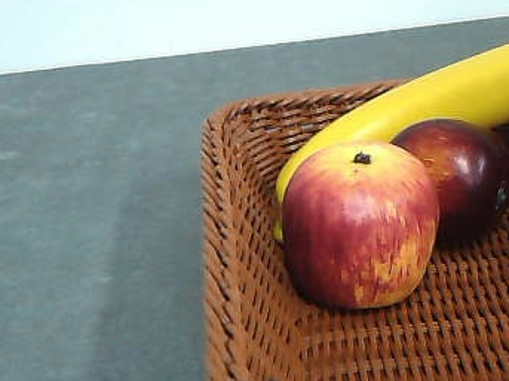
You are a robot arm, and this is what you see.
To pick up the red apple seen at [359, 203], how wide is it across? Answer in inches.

2.6

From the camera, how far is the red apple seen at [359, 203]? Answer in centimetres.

27.4

